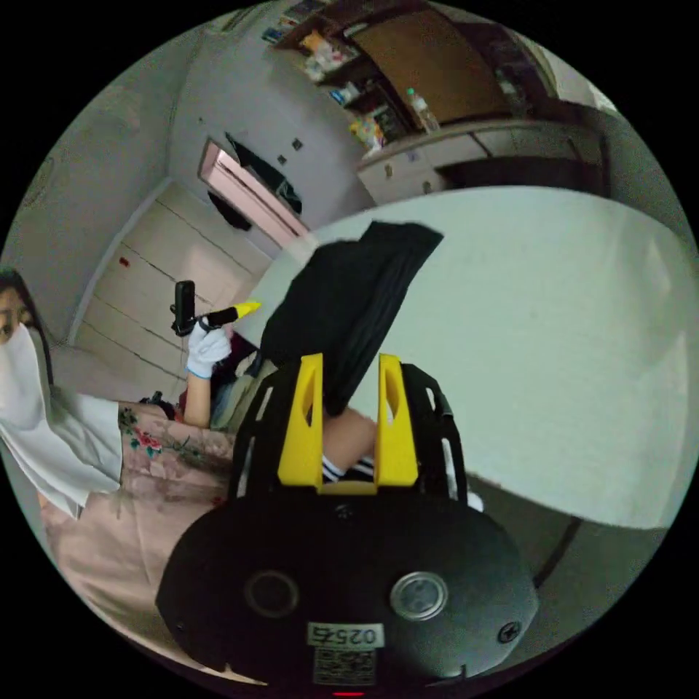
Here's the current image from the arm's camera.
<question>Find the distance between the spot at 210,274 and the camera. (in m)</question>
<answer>2.64 metres</answer>
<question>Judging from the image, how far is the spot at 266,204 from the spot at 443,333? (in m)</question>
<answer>3.30 metres</answer>
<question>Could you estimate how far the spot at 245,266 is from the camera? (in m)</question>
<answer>3.00 metres</answer>
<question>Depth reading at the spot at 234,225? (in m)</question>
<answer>2.42 metres</answer>
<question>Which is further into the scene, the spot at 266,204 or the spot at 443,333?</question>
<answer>the spot at 266,204</answer>
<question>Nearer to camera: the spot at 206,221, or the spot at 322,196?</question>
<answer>the spot at 322,196</answer>
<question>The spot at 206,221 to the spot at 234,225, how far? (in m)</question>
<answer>0.57 metres</answer>
